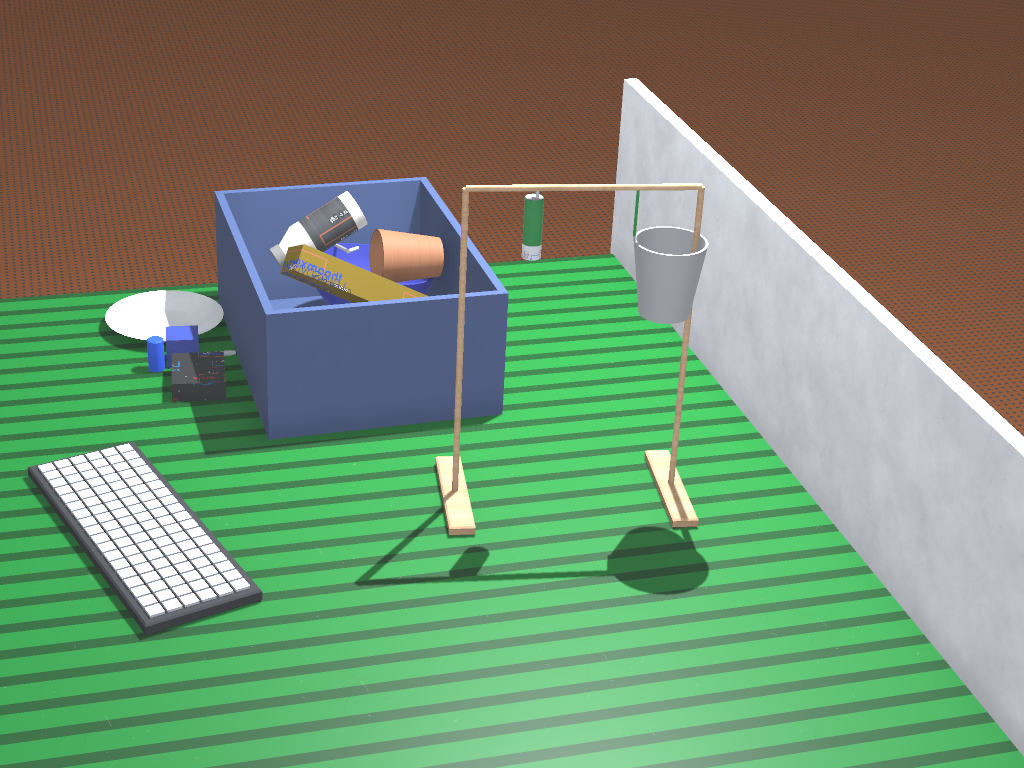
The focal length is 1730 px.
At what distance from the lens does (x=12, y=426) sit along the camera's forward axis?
2126 mm

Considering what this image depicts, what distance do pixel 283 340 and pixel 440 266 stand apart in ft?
1.097

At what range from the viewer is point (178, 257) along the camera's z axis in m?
4.133

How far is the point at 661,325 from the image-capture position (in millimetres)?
2464

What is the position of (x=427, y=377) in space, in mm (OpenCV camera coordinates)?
(-105, -8, 2152)

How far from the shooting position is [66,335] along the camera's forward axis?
2.350 m

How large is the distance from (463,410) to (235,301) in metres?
0.350

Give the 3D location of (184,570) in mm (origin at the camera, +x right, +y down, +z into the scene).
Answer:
(-347, 198, 1839)

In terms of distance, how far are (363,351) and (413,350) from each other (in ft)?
0.207

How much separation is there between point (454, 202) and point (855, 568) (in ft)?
8.958

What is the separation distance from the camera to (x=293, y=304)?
246.2cm

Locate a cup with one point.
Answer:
(405, 255)

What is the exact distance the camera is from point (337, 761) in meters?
1.606

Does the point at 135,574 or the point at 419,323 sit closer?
the point at 135,574

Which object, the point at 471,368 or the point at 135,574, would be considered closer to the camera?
the point at 135,574

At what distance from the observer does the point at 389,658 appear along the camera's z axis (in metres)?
1.748

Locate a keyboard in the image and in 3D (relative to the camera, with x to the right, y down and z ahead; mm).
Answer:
(143,537), at (-402, 167, 1891)

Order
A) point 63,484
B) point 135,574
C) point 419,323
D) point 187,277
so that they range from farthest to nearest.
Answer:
point 187,277, point 419,323, point 63,484, point 135,574

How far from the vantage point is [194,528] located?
75.27 inches
